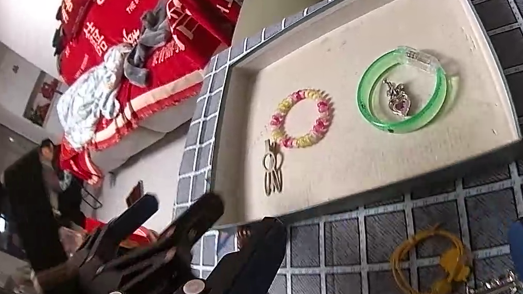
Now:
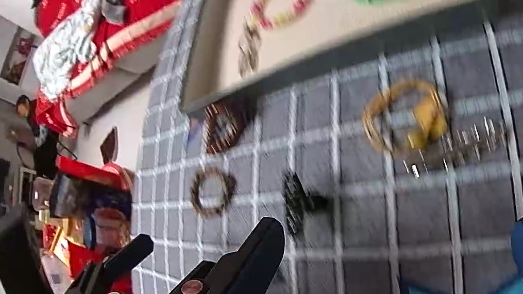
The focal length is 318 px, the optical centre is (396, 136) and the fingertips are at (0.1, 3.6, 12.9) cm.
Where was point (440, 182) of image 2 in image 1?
out of view
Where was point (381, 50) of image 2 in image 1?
[406, 191]
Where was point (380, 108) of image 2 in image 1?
[408, 254]
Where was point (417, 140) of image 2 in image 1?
[442, 286]
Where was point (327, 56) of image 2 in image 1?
[353, 199]
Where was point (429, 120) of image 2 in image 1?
[454, 267]
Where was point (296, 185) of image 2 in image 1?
out of view
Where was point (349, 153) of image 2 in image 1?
[377, 287]
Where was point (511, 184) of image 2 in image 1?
out of view
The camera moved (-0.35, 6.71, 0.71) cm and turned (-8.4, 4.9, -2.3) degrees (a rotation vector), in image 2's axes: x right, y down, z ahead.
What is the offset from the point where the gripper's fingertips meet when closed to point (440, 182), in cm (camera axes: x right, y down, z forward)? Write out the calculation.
Same point in image 1: out of view, so can't triangulate
Depth ≈ 19.0 cm
Right of the camera = (x − centre x) × depth ÷ focal length = (440 − 396) × 19.0 ÷ 318 = 2.6 cm
Down from the camera = (y − centre y) × depth ÷ focal length = (182 − 136) × 19.0 ÷ 318 = 2.7 cm
Offset = (right, down, depth) − fingertips = (2.6, 2.7, 19.0) − (0.1, 3.6, 12.9) = (2.5, -0.9, 6.1) cm
Would the fingertips close on that exact spot? no
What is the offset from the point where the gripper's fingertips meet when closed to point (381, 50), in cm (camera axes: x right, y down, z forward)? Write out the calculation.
Same point in image 1: (406, 191)
Lens distortion: small
Corrected for the turn = (406, 191) rotated by (8.4, -4.9, 2.3) degrees = (378, 144)
Disparity in y = 144 − 50 = 94 px
Pixels from centre = 144 − 136 = 8 px
Depth = (focal length × move down − pixels from centre × move ahead) ÷ disparity = (318 × 6.71 − 8 × 0.71) ÷ 94 = (2133.78 − 5.68) ÷ 94 = 2128.1 ÷ 94 = 22.6 cm
Right of the camera ≈ -1.1 cm
Down from the camera ≈ -6.3 cm
Offset = (right, down, depth) − fingertips = (-1.1, -6.3, 22.6) − (0.1, 3.6, 12.9) = (-1.2, -9.9, 9.7) cm
Would the fingertips close on that exact spot? no
